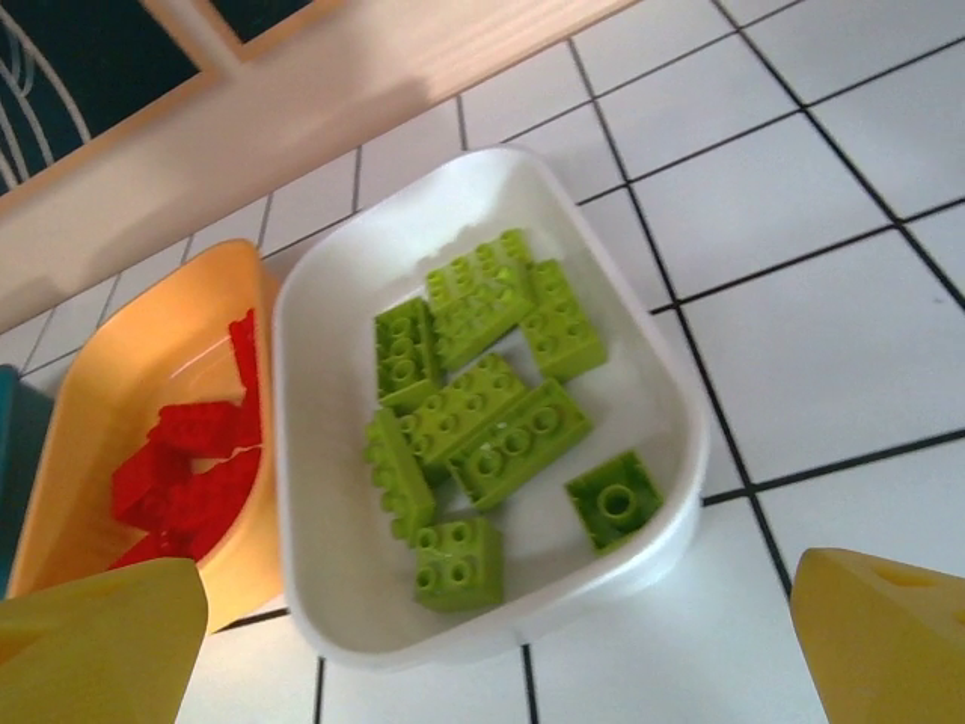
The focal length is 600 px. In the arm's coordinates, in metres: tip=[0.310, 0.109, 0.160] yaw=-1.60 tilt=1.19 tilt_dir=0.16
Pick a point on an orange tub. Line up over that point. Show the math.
Orange tub: at (136, 362)
Where the gripper would land: below the image
Error right in the image ≈ -0.328 m
Error up in the image ≈ 0.243 m
Image right, in the arm's axes = (cos(yaw), sin(yaw)) = (cos(-1.60), sin(-1.60)) = (-0.029, -1.000)
Image up, in the arm's axes = (-sin(yaw), cos(yaw)) = (1.000, -0.029)
Move = error right × image right + error up × image up = -0.328 × (-0.029, -1.000) + 0.243 × (1.000, -0.029) = (0.253, 0.321) m
Target = tip + move = (0.310, 0.109) + (0.253, 0.321) = (0.563, 0.430) m
Distance to move = √(0.253² + 0.321²) = 0.409 m
Lined up before moving (within 0.02 m)? 0.409 ≥ 0.02, so no
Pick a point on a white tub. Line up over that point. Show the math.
White tub: at (332, 453)
Where the gripper would land: below the image
Error right in the image ≈ -0.139 m
Error up in the image ≈ 0.122 m
Image right, in the arm's axes = (cos(yaw), sin(yaw)) = (cos(-1.60), sin(-1.60)) = (-0.029, -1.000)
Image up, in the arm's axes = (-sin(yaw), cos(yaw)) = (1.000, -0.029)
Move = error right × image right + error up × image up = -0.139 × (-0.029, -1.000) + 0.122 × (1.000, -0.029) = (0.126, 0.135) m
Target = tip + move = (0.310, 0.109) + (0.126, 0.135) = (0.436, 0.244) m
Distance to move = √(0.126² + 0.135²) = 0.185 m
Lined up before moving (within 0.02 m)? 0.185 ≥ 0.02, so no
